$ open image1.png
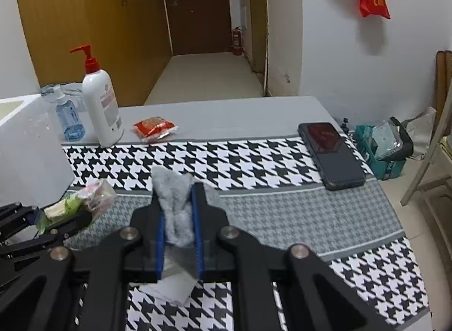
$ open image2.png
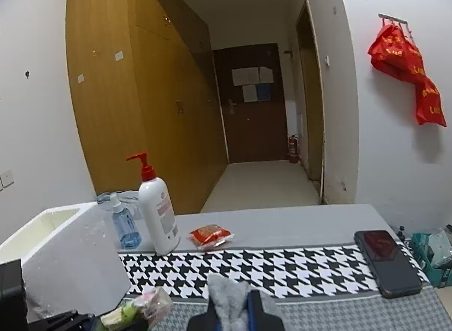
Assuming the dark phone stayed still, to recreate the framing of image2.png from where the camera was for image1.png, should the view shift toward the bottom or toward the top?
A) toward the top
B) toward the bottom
A)
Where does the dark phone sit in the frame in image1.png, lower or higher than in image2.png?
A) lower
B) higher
B)
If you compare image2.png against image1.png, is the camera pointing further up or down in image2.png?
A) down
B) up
B)
